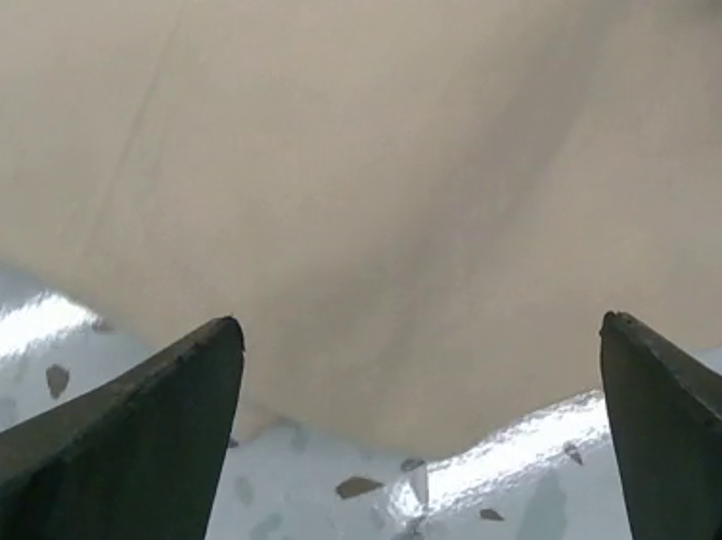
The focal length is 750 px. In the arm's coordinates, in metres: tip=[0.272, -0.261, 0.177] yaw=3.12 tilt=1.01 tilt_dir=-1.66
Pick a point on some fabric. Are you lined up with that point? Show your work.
Fabric: at (368, 46)
Where the gripper would land if it went straight down: (390, 326)
Error right in the image ~ -0.013 m
Error up in the image ~ 0.121 m
Image right, in the arm's axes = (cos(yaw), sin(yaw)) = (cos(3.12), sin(3.12)) = (-1.000, 0.022)
Image up, in the arm's axes = (-sin(yaw), cos(yaw)) = (-0.022, -1.000)
Move = error right * image right + error up * image up = -0.013 * (-1.000, 0.022) + 0.121 * (-0.022, -1.000) = (0.010, -0.121) m
Goal = tip + move = (0.272, -0.261) + (0.010, -0.121) = (0.282, -0.382) m
Length of the move = sqrt(0.010**2 + (-0.121)**2) = 0.121 m
Lined up (within 0.02 m)? 0.121 >= 0.02, so no
